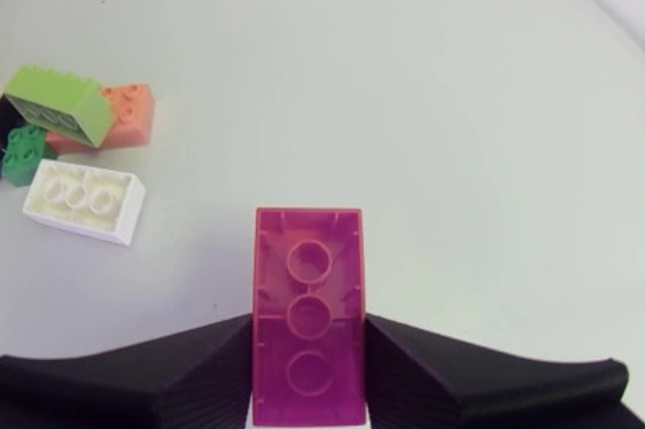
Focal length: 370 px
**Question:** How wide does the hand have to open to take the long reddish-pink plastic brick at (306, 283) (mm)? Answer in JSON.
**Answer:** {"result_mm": 34}

